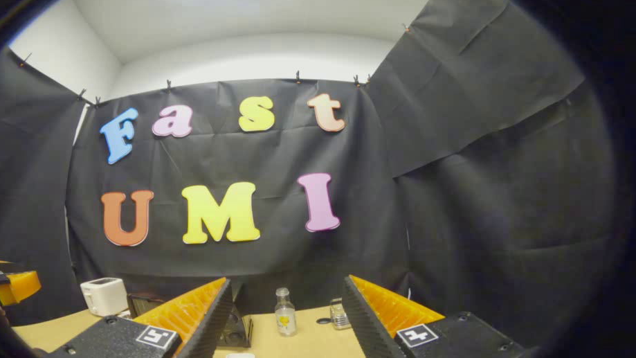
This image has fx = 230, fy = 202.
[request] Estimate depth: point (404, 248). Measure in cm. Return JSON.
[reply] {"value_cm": 103.1}
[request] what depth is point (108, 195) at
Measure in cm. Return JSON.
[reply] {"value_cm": 74.2}
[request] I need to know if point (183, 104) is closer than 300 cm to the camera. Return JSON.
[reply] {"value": true}
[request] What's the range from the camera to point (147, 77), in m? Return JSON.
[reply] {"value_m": 1.449}
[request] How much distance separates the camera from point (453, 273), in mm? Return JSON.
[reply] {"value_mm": 710}
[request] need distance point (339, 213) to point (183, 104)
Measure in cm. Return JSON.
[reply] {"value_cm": 111.4}
